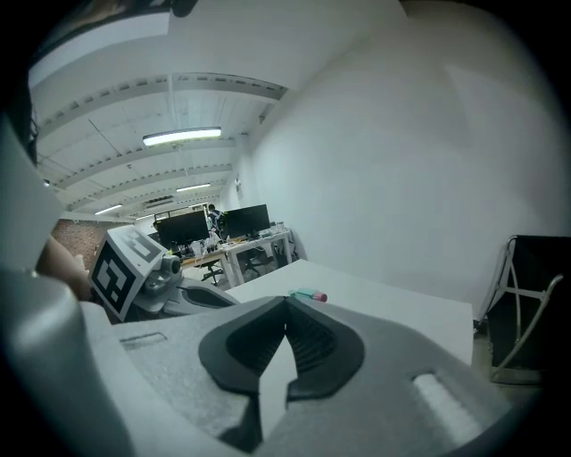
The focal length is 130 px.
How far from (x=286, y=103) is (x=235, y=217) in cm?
164.8

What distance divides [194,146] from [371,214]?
126.69 inches

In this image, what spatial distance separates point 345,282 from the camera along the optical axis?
497 mm

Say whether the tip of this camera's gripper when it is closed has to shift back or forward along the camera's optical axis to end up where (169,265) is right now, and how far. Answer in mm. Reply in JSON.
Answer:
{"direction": "forward", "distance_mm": 27}

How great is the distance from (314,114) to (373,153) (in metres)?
0.78

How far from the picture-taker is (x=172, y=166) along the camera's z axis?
8.780ft

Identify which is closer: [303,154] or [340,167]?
[340,167]

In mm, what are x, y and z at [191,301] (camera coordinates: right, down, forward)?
(-115, 86, 129)

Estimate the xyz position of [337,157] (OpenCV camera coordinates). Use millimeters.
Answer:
(459, -662, 1108)

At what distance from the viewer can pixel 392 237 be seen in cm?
89.6

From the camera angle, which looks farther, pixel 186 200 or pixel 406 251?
pixel 186 200

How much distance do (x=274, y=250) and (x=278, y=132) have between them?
1.83 meters

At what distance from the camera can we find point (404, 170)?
704 millimetres

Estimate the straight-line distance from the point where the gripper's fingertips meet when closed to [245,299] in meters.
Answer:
0.48

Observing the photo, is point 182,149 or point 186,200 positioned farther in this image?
point 186,200

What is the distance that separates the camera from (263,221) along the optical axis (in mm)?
1859

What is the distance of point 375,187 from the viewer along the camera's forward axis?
3.021ft

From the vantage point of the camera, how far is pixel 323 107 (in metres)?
1.02

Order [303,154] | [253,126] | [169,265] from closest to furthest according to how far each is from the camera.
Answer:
[169,265]
[303,154]
[253,126]

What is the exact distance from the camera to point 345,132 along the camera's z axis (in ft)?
3.15

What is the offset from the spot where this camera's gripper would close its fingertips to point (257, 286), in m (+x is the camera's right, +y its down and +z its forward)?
(-0.133, 0.213, 0.477)

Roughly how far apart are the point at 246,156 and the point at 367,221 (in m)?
2.57

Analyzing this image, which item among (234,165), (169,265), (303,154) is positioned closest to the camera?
(169,265)

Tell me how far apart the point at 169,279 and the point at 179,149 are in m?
3.07

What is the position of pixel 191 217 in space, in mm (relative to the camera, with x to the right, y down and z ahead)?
(-1153, -144, 1403)

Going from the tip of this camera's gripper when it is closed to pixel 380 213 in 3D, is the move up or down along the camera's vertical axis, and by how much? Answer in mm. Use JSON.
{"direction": "up", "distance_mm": 177}

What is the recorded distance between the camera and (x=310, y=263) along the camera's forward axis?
2.396 feet
